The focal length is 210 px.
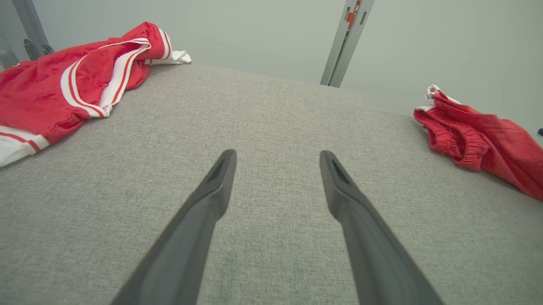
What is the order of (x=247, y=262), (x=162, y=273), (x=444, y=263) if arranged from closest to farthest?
1. (x=162, y=273)
2. (x=247, y=262)
3. (x=444, y=263)

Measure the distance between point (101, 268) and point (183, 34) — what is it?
707 mm

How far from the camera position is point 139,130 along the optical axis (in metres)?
0.23

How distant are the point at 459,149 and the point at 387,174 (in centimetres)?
12.2

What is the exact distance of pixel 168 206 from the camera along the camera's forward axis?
170 millimetres

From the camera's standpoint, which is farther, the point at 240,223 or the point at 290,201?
the point at 290,201

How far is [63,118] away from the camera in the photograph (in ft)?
0.68

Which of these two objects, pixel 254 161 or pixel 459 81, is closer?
pixel 254 161

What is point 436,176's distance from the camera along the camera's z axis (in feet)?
0.81

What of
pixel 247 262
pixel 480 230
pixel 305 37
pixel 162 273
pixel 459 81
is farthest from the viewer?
pixel 459 81

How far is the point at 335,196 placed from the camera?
0.08m

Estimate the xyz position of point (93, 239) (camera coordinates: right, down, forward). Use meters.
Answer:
(-0.129, 0.068, 0.144)

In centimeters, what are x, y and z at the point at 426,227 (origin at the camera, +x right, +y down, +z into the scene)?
(15.0, 7.9, 19.4)

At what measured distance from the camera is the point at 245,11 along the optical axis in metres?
0.61

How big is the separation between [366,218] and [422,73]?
2.835ft

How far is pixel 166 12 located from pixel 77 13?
298 millimetres

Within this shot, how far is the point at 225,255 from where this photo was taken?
0.499 feet

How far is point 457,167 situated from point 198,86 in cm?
39.2

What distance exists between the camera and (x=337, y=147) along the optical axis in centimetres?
25.9

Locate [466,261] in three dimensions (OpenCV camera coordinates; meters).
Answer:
(0.177, 0.104, 0.177)

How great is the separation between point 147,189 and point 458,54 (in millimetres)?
952

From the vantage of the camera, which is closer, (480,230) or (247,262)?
(247,262)

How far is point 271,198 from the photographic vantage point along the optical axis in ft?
0.63
